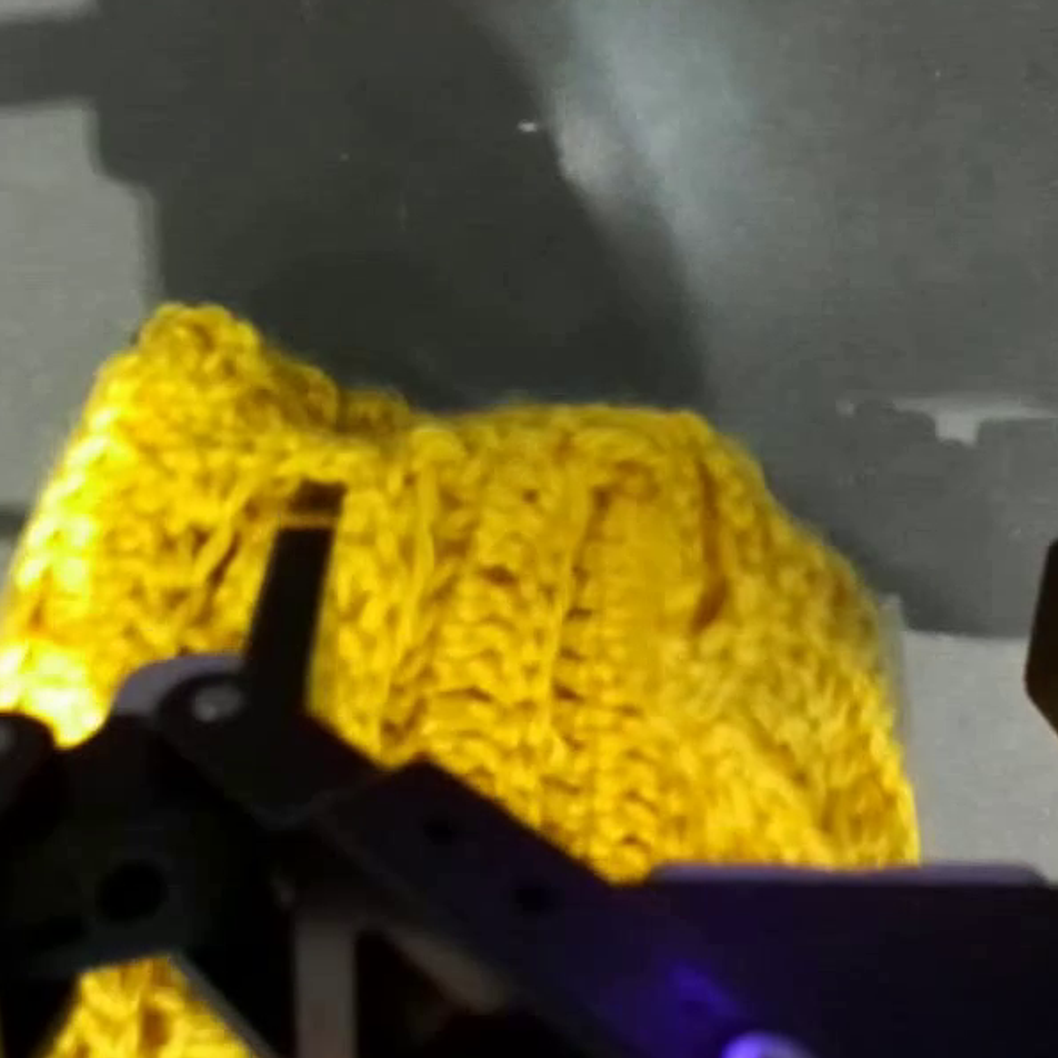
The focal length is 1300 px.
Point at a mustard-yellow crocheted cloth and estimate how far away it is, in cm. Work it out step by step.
Pixel: (598, 635)
Opposite edges: (41, 492), (890, 706)
Span in pixels = sqrt((890 - 41)**2 + (706 - 492)**2) = 876 px
Real span ~ 12.8 cm
Distance from the camera = focal length * real span / span in pixels = 1300 * 12.8 / 876 = 19.0 cm
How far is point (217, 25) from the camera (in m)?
0.238
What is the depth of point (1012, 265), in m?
0.234
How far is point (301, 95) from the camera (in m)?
0.237
